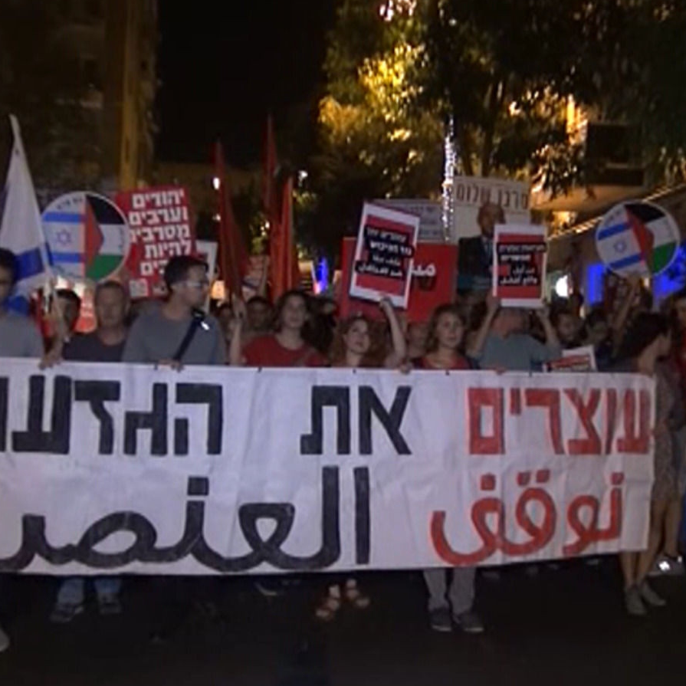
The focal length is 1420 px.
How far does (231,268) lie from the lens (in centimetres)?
992

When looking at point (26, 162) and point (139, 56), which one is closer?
point (26, 162)

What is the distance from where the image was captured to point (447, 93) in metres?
16.5

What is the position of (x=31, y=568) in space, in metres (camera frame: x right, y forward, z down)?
(-1.46, 6.67, 1.06)

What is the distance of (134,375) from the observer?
22.5 feet

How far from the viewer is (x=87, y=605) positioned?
7769 mm

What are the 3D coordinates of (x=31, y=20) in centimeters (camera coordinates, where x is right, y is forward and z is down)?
(-596, 2730, -618)

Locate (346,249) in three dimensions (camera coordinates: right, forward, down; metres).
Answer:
(0.02, 8.92, -0.59)

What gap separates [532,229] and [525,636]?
2.52 m

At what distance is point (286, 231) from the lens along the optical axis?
1055cm

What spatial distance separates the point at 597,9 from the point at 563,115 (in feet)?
11.0

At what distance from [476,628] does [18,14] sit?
22.1m

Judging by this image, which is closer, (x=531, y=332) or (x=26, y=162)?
(x=26, y=162)

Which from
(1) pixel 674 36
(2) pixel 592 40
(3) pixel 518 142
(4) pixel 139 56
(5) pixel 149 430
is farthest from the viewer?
(4) pixel 139 56

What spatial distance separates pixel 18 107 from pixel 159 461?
20.7 meters

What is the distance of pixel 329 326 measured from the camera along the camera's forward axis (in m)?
9.84

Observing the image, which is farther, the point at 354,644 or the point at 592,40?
the point at 592,40

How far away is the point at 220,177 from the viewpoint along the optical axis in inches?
410

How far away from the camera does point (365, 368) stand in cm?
727

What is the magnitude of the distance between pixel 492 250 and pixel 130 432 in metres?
3.27

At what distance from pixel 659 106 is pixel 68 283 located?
4.99m

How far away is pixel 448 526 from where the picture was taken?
23.1 feet

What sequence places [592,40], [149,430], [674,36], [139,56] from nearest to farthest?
[149,430] < [674,36] < [592,40] < [139,56]
